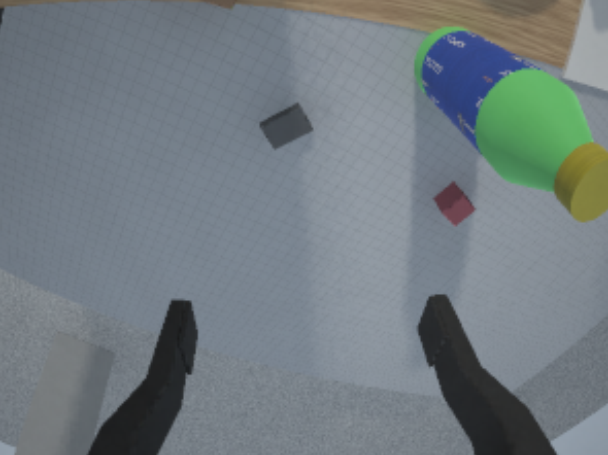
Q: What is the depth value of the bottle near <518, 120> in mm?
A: 151 mm.
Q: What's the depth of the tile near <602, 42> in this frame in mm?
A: 236 mm.
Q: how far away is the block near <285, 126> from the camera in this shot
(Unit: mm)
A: 263 mm.
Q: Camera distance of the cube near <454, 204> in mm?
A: 303 mm.
